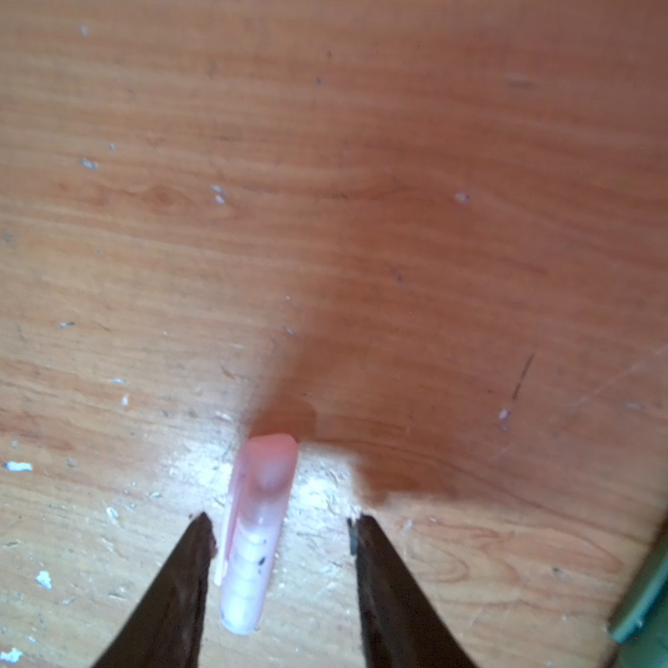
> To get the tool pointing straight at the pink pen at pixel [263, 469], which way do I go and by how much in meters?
About 0.004 m left and 0.012 m up.
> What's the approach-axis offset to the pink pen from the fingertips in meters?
Estimated 0.009 m.
